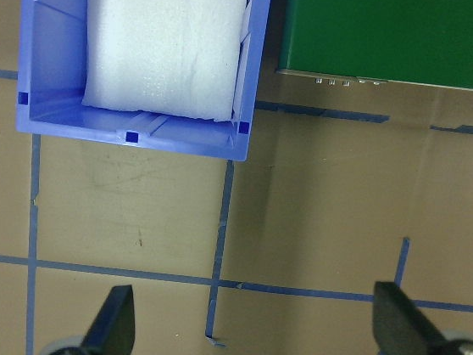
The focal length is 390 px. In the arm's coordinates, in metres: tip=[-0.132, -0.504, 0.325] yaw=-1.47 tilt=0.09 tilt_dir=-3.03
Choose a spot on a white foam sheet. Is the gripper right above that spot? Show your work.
White foam sheet: at (165, 6)
Spot straight below the gripper: (229, 149)
Gap right in the image ≈ -0.068 m
Gap up in the image ≈ 0.161 m
Image right, in the arm's axes = (cos(yaw), sin(yaw)) = (cos(-1.47), sin(-1.47)) = (0.101, -0.995)
Image up, in the arm's axes = (-sin(yaw), cos(yaw)) = (0.995, 0.101)
Move = gap right * image right + gap up * image up = -0.068 * (0.101, -0.995) + 0.161 * (0.995, 0.101) = (0.153, 0.084) m
Target = tip + move = (-0.132, -0.504) + (0.153, 0.084) = (0.021, -0.420) m
Distance to move = sqrt(0.153^2 + 0.084^2) = 0.175 m
Lined up (within 0.02 m)? 0.175 >= 0.02, so no
